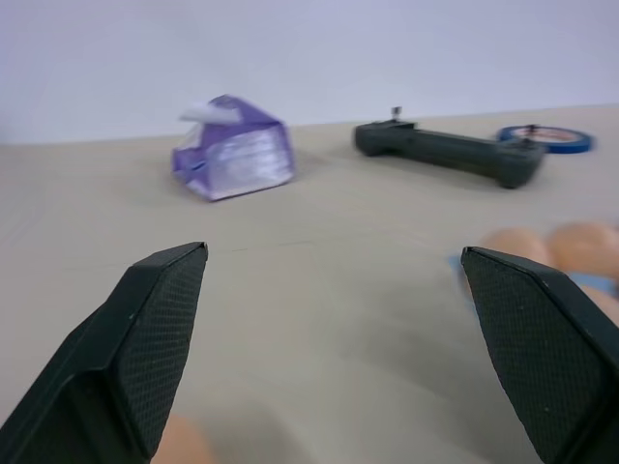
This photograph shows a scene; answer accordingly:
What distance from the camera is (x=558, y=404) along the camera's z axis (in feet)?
0.211

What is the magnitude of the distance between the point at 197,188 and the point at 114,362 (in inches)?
13.53

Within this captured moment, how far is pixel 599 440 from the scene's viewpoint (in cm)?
5.8

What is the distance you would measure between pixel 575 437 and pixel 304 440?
0.361ft

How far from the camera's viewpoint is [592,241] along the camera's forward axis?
0.185 metres

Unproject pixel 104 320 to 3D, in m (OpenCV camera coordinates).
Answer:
(-0.034, 0.014, 0.062)

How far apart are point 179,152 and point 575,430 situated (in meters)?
0.410

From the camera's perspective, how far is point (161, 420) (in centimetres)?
7.1

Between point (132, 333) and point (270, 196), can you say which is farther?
point (270, 196)

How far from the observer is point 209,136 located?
385mm

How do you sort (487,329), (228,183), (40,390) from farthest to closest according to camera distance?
(228,183)
(487,329)
(40,390)

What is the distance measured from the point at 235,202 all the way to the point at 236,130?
0.252 feet

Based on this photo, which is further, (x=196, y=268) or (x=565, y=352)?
(x=196, y=268)

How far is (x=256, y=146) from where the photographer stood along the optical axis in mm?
398

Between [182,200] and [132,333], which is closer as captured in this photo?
[132,333]

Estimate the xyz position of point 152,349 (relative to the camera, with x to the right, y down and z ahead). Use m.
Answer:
(-0.028, 0.020, 0.067)

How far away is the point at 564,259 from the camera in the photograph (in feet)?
0.616

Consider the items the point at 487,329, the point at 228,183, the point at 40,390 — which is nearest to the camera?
the point at 40,390

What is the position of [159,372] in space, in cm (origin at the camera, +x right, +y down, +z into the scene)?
(-2.8, 2.6, 7.0)

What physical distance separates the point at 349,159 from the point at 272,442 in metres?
0.398

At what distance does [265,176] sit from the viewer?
40.7cm

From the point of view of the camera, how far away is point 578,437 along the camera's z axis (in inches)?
2.38
